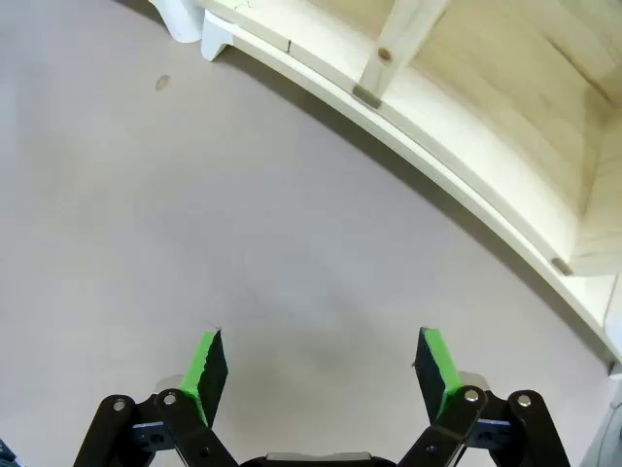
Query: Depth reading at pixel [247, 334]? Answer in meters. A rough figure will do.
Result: 0.24 metres
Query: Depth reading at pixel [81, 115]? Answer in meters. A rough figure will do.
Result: 0.25 metres
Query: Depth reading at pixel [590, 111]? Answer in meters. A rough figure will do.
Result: 0.24 metres
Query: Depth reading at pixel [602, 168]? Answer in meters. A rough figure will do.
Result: 0.22 metres
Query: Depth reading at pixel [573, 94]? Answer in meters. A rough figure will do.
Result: 0.24 metres
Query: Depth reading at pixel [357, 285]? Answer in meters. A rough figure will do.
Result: 0.26 metres
